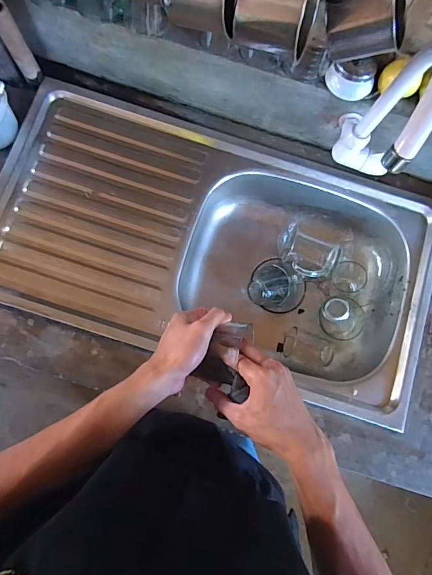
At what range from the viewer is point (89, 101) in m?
0.693

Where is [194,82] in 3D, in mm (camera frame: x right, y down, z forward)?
(-37, -342, 653)

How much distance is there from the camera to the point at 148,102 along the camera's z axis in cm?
70.9

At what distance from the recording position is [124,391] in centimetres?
41.2

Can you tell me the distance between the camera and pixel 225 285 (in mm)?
772

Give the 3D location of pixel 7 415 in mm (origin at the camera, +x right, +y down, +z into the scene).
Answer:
(-782, 479, 1403)

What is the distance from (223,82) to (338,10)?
0.963 feet

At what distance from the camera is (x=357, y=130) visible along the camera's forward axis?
580 mm

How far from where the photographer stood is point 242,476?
0.478 meters

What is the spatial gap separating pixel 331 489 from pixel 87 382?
0.385m

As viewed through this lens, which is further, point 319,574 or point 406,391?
point 406,391

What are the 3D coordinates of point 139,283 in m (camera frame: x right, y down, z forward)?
(-0.129, -0.007, 0.643)

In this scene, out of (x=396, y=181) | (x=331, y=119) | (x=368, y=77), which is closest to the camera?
(x=368, y=77)

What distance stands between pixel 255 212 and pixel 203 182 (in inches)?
6.46

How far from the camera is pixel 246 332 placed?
50.1 centimetres

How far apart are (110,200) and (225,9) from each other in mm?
391

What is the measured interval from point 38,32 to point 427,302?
2.608 ft

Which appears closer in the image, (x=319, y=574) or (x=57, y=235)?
(x=319, y=574)

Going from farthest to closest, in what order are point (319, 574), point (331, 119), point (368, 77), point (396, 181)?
point (396, 181) > point (331, 119) > point (368, 77) > point (319, 574)

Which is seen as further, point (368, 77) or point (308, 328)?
point (308, 328)

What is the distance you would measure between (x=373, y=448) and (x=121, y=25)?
0.769 m

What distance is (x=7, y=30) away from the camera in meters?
0.575

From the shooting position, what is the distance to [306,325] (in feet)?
2.568
